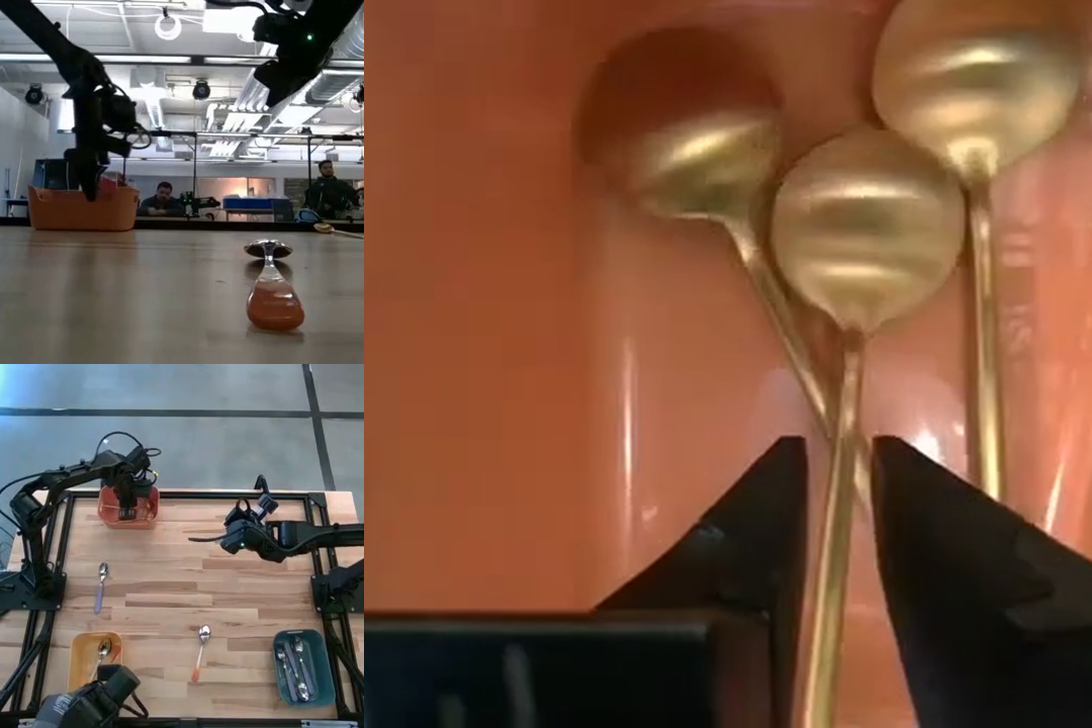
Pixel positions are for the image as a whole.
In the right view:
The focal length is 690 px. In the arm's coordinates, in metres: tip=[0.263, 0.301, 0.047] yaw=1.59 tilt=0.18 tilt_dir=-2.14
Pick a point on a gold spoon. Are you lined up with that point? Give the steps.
Gold spoon: pixel (864, 229)
Going straight down, the gripper lands at: (857, 390)
Offset right in the picture ≈ 0.001 m
Offset up in the picture ≈ 0.035 m
Picture right, in the arm's axes = (cos(yaw), sin(yaw)) = (cos(1.59), sin(1.59)) = (-0.019, 1.000)
Picture up, in the arm's axes = (-sin(yaw), cos(yaw)) = (-1.000, -0.019)
Move = offset right × picture right + offset up × picture up = 0.001 × (-0.019, 1.000) + 0.035 × (-1.000, -0.019) = (-0.035, 0.000) m
Target = tip + move = (0.263, 0.301) + (-0.035, 0.000) = (0.228, 0.301) m
Length of the move = √((-0.035)² + 0.000²) = 0.035 m
Lined up (within 0.02 m)? 0.035 ≥ 0.02, so no
